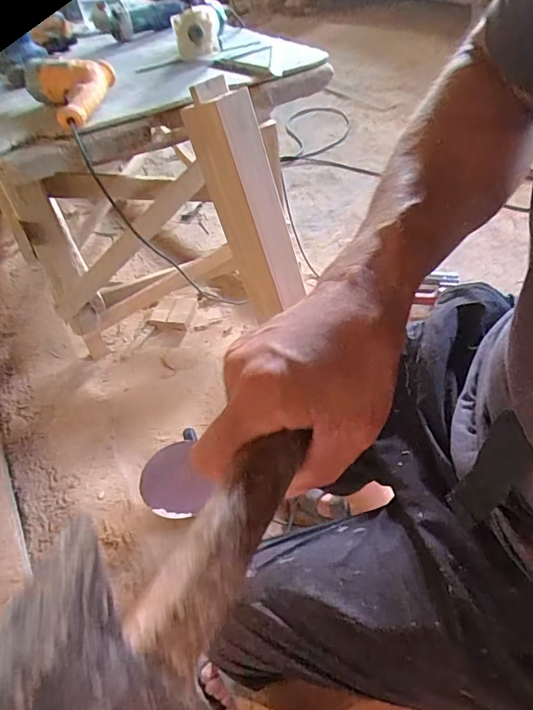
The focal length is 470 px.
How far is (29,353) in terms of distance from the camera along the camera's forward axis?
4.720 ft

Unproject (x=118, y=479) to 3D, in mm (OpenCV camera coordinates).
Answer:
(-350, 296, 1113)

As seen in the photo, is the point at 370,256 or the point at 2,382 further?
the point at 2,382

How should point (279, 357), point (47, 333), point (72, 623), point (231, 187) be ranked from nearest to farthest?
point (72, 623)
point (279, 357)
point (231, 187)
point (47, 333)

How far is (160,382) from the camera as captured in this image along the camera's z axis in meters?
1.33

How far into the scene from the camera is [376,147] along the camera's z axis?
85.44 inches

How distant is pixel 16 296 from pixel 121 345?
52.1 cm

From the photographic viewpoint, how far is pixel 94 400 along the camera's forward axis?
51.46 inches

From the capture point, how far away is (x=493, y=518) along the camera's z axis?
347mm

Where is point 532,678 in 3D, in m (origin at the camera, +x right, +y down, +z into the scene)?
(0.168, 0.205, 0.297)

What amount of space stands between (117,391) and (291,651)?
1.04m

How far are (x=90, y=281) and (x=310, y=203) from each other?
1038mm

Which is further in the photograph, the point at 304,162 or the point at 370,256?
the point at 304,162

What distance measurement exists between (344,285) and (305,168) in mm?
1957

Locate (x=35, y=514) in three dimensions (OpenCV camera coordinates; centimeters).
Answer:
(-51.4, 35.6, 104.6)

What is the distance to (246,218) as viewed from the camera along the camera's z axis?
1.09 meters

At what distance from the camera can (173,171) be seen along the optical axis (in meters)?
2.35

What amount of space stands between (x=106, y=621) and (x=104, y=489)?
3.428ft

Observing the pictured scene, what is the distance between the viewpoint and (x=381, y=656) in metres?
0.35

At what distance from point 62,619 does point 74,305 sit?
1184 millimetres

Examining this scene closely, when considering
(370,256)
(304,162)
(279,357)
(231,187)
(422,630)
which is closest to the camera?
(279,357)

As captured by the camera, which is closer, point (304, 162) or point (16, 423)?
point (16, 423)

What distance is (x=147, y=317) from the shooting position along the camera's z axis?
1.47 meters
